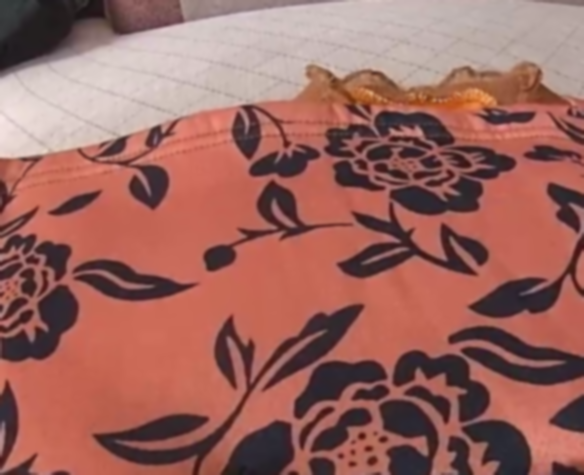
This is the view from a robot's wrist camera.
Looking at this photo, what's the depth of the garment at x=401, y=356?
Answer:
About 13.1 cm from the camera.
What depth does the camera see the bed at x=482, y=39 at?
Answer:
I'd estimate 36.9 cm.
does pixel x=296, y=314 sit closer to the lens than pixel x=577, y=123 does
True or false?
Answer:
True.
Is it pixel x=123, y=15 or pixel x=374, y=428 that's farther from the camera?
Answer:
The farther one is pixel x=123, y=15.
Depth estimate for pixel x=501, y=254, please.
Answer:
Its depth is about 15.7 cm.
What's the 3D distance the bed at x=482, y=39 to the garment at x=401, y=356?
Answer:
It's about 33.3 cm.
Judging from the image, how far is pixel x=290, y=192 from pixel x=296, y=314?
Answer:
My estimate is 6.2 cm.
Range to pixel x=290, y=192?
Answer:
Its depth is about 19.6 cm.
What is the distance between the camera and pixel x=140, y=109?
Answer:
Looks like 33.3 cm.
